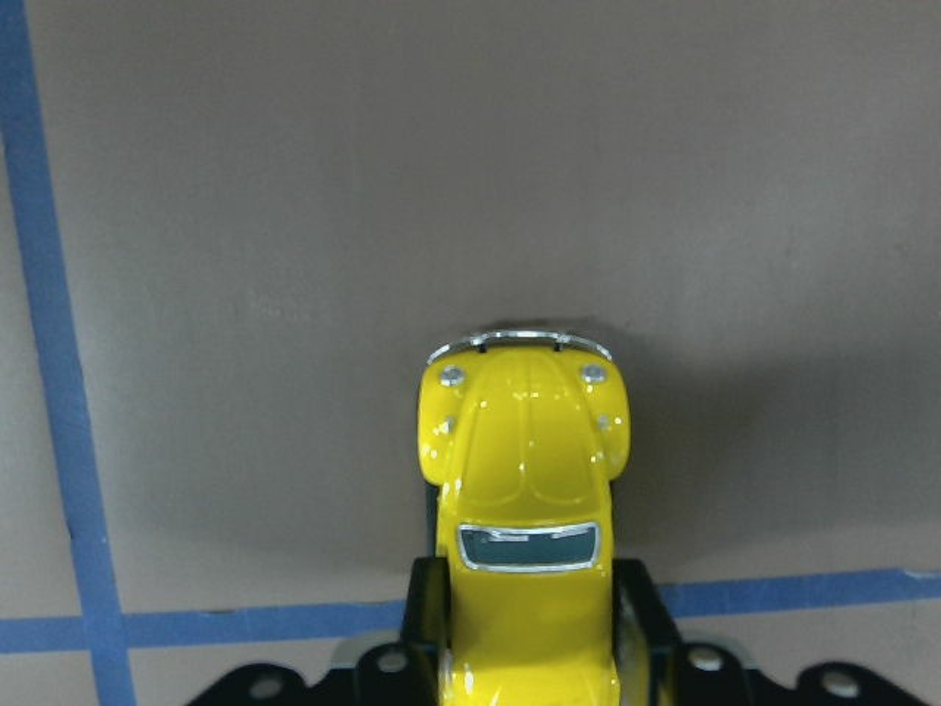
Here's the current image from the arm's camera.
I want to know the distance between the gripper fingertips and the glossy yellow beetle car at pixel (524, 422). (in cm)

4.7 cm.

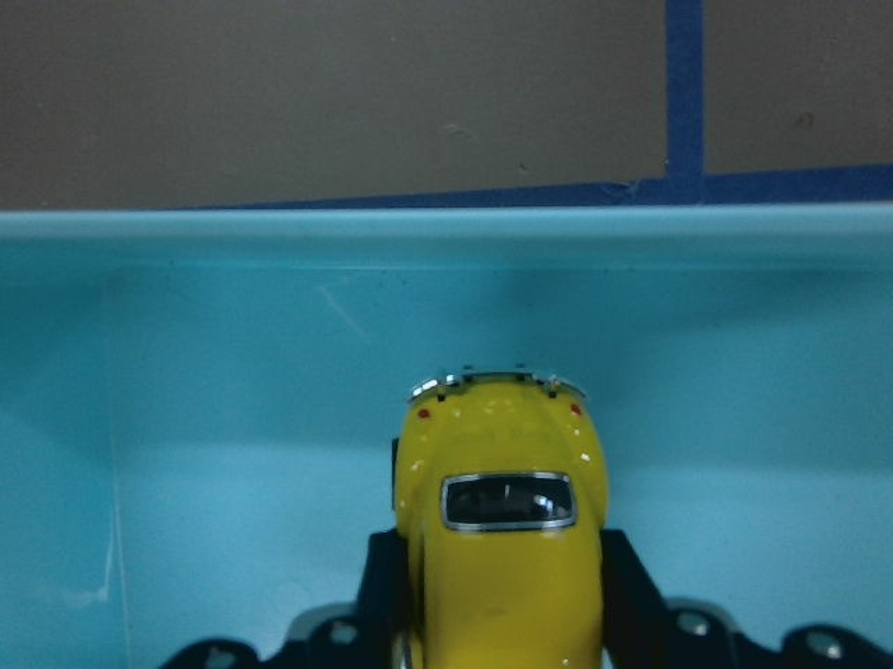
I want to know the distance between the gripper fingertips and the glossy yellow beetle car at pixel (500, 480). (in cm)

3.5 cm.

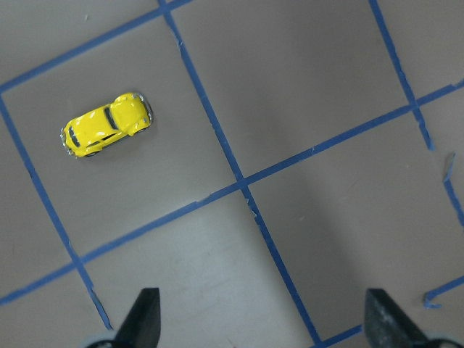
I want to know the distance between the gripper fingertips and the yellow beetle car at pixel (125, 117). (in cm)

30.2 cm.

